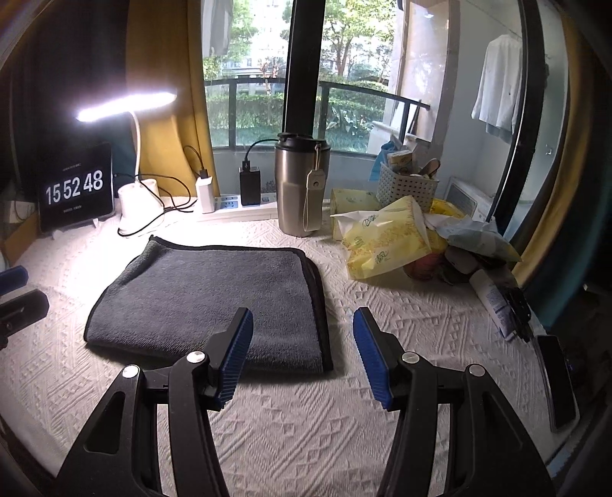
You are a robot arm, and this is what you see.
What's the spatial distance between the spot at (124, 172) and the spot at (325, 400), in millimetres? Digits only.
592
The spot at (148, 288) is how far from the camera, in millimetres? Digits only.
263
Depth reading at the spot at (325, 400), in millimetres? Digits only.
185
